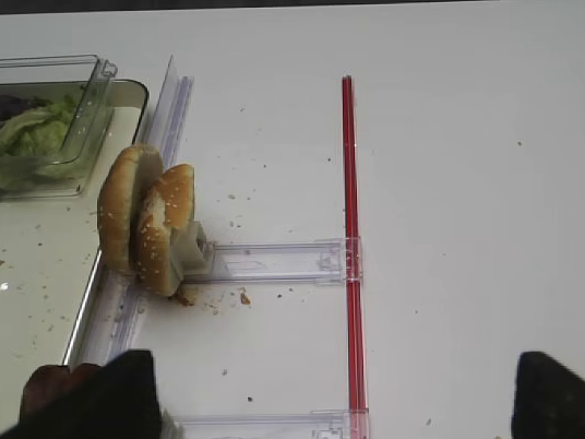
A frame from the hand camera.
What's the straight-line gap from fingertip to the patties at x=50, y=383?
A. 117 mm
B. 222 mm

B

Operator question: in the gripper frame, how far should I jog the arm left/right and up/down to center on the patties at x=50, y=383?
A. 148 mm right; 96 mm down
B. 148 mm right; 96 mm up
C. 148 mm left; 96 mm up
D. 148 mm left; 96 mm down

D

